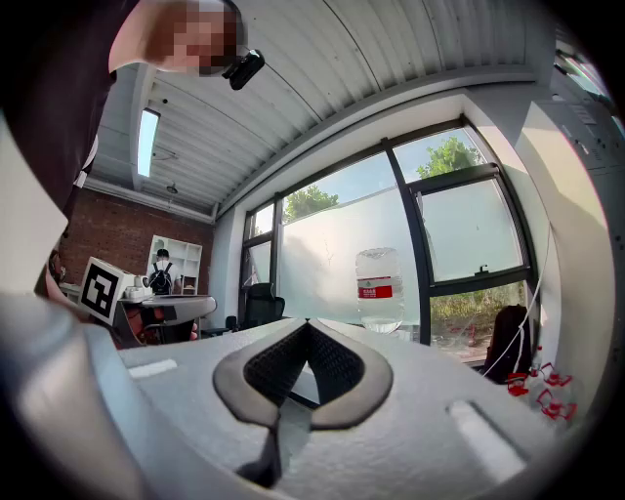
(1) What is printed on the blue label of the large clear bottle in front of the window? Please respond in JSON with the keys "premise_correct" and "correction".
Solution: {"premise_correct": false, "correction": "The label on the bottle is mainly red, not blue."}
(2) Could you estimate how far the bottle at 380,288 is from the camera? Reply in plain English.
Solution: I'd say 2.1 ft.
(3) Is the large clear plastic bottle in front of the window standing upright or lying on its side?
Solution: The bottle is standing upright.
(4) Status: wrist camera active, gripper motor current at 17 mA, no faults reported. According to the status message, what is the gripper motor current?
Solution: 17 mA
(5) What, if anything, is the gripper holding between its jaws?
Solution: Nothing
